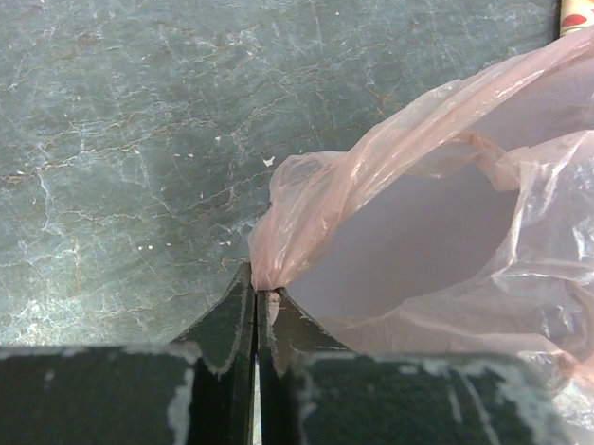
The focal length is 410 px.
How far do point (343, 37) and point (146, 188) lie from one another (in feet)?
0.735

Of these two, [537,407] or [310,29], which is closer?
[537,407]

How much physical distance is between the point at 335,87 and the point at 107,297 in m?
0.259

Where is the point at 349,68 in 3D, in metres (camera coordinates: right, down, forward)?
(0.046, -0.140, 0.376)

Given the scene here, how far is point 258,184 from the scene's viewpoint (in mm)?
336

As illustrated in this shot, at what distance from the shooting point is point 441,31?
16.63 inches

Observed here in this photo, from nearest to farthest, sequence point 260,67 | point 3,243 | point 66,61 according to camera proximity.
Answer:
point 3,243, point 66,61, point 260,67

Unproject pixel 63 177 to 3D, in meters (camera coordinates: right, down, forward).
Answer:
(-0.166, -0.032, 0.276)

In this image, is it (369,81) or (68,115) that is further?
(369,81)

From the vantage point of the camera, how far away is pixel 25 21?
270 mm

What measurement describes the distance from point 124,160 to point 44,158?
54mm

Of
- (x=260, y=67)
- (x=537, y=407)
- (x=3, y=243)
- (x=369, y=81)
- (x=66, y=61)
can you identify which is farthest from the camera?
(x=369, y=81)

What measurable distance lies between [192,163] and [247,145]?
4.8cm

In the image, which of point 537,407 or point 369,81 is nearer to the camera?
point 537,407

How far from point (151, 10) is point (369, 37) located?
198 millimetres

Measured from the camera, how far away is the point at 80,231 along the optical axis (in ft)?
0.917

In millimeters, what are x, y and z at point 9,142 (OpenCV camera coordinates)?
(-197, -55, 263)

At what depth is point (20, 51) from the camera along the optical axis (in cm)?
26.8

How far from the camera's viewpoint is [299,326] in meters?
0.089

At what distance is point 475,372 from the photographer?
0.033 m

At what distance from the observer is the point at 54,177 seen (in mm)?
274

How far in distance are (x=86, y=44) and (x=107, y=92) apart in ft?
0.122

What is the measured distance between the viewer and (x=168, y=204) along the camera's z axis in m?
0.306
